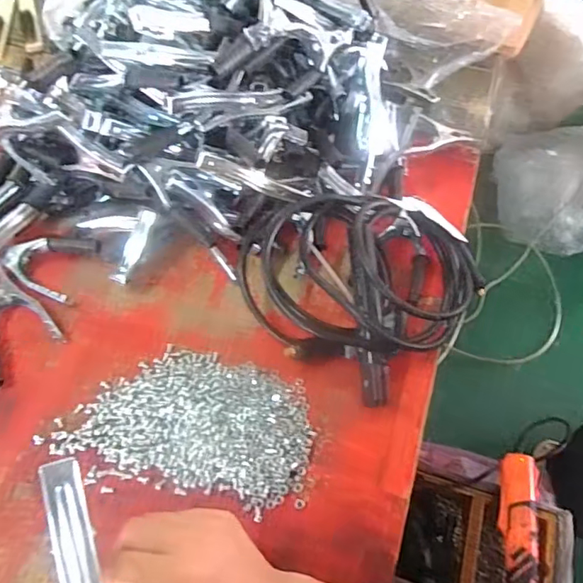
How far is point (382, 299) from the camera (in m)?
0.547
